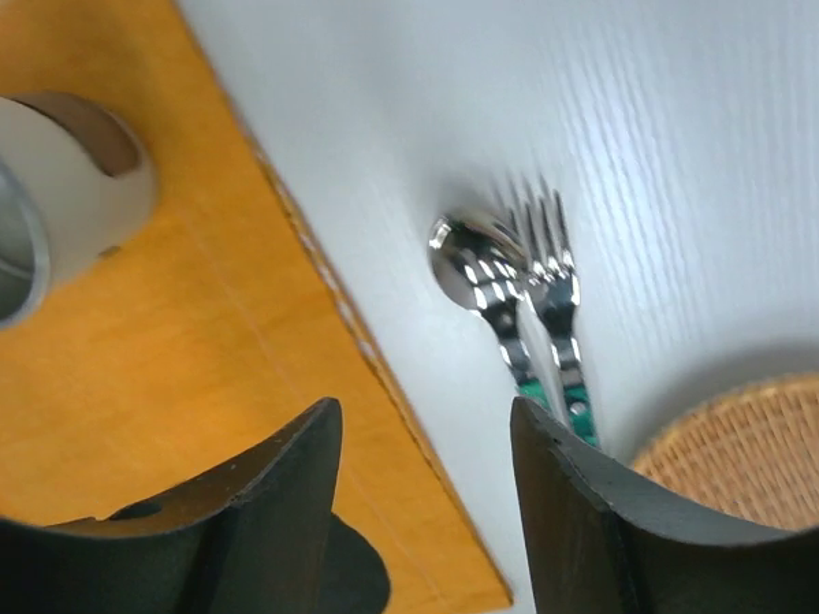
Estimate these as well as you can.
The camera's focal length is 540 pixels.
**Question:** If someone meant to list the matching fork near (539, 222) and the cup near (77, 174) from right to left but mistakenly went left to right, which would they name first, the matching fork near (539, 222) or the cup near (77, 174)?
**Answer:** The cup.

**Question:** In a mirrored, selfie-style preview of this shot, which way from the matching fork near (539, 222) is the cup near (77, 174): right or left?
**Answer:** Right.

